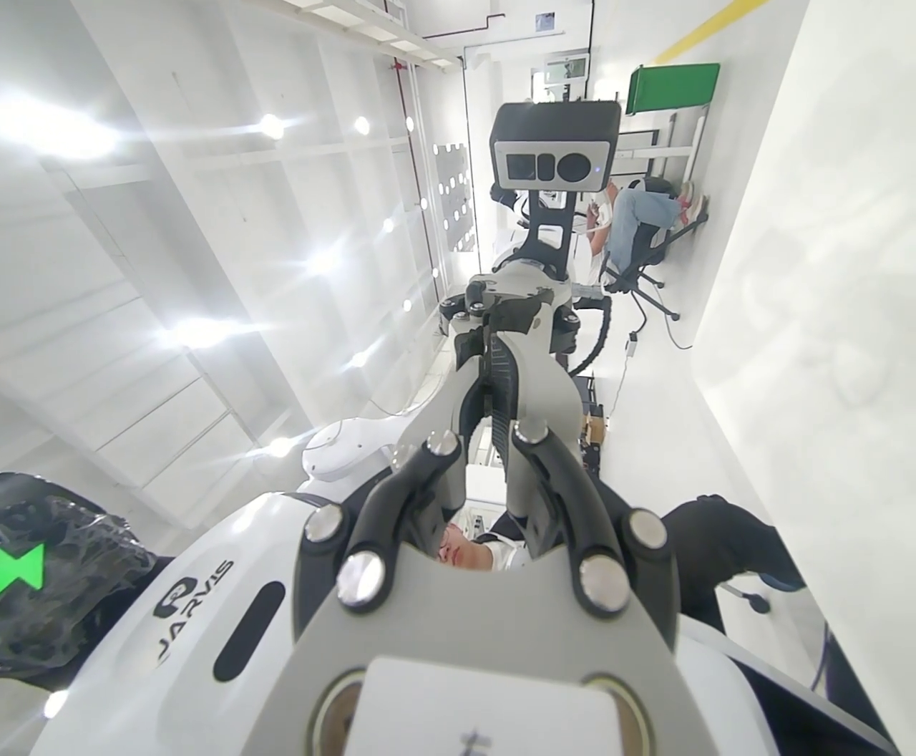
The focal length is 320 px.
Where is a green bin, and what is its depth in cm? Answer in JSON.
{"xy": [656, 87], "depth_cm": 204.5}
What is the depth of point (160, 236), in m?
2.626
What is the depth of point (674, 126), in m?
2.684
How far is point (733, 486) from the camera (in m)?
1.592
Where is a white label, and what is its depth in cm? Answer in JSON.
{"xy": [415, 707], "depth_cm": 4.5}
